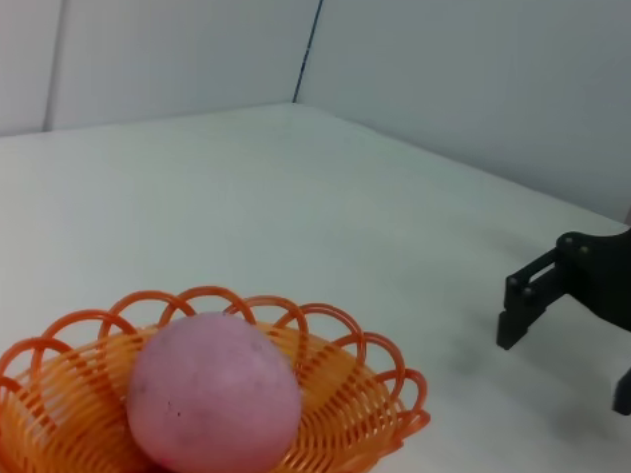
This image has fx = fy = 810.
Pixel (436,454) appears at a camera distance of 33.5 cm.
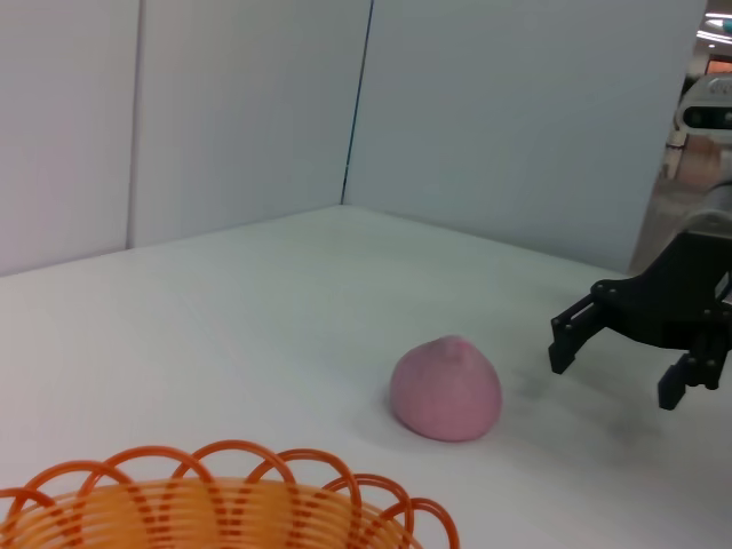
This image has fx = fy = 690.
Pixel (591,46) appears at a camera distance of 70.0 cm.
